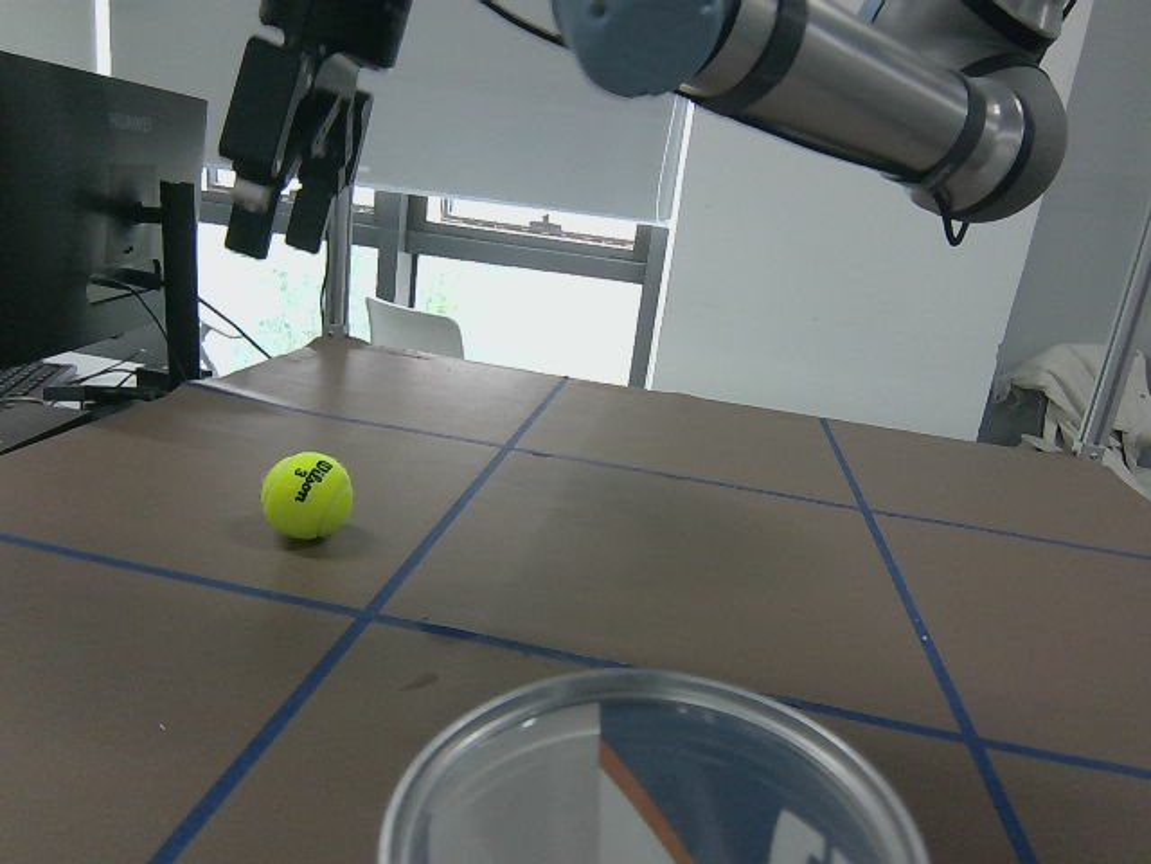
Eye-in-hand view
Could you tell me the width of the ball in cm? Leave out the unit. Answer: 6.8
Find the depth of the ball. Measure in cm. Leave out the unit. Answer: 63.4
